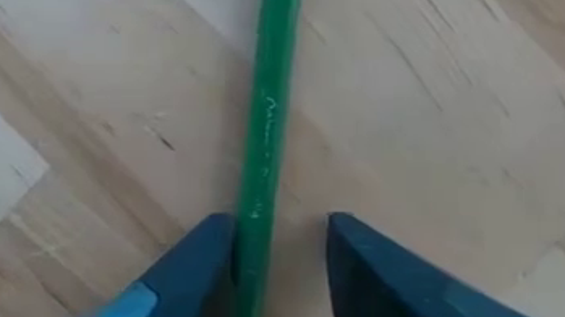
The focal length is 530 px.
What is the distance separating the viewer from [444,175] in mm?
111

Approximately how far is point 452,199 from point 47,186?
0.275ft

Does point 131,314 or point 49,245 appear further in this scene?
point 49,245

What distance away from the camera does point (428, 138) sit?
0.110m

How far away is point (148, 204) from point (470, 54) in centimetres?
7.2

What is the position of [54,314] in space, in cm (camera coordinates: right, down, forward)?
(-4.8, 3.3, 10.7)

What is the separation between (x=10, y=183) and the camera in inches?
4.08

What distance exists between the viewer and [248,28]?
105 mm

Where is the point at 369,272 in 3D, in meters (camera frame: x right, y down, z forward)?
(0.013, 0.017, 0.081)

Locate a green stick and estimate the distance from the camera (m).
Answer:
(269, 63), 0.101 m

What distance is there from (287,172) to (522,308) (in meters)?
0.057

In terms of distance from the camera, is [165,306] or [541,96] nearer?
[165,306]

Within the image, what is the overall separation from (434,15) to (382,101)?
0.020 metres

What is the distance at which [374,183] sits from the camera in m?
0.110

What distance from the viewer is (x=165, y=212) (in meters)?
0.107

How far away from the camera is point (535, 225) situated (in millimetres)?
114

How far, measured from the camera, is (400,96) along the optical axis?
4.28 inches
